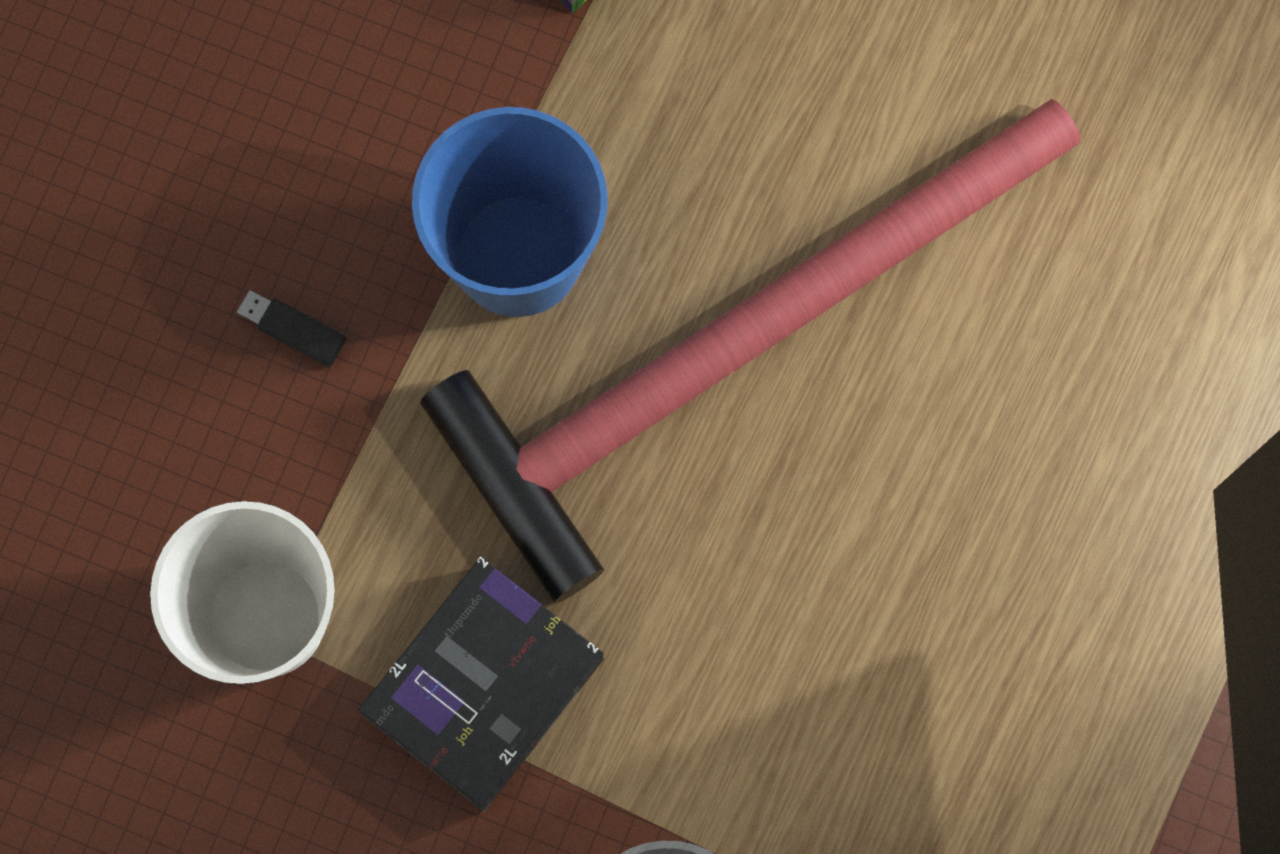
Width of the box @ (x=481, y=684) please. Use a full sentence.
A gripper closing on the box @ (x=481, y=684) needs an opening of about 0.07 m.
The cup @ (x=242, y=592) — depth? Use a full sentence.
The distance between the lens and the cup @ (x=242, y=592) is 1.27 m.
